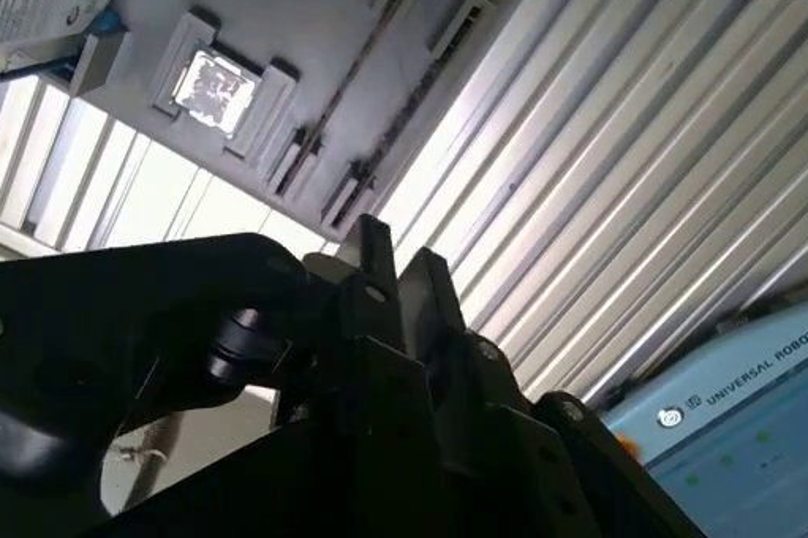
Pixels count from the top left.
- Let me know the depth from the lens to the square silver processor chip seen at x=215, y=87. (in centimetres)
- Depth: 32.5 cm.
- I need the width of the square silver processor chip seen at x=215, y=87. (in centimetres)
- My estimate is 3.6 cm.
